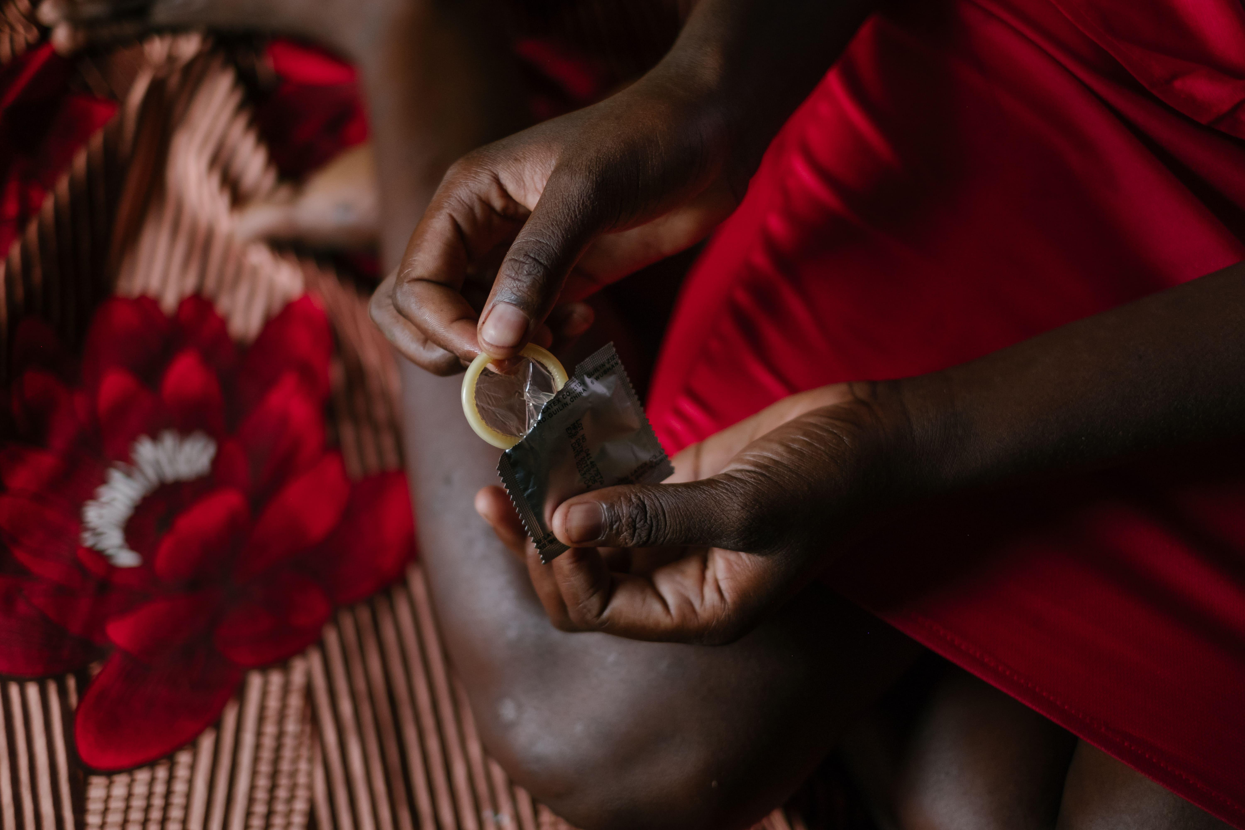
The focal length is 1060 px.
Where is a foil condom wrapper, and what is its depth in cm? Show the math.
Pixel: (581, 448)
Opposite edges: (524, 525), (629, 381)
Span in the image = sqrt((629 - 524)^2 + (525 - 381)^2) = 178 px
True span: about 5.2 cm
Distance from the camera = focal length * true span / span in the image = 1060 * 5.2 / 178 = 31.0 cm
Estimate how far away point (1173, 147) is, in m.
0.38
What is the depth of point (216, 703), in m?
0.40
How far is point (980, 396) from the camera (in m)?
0.33
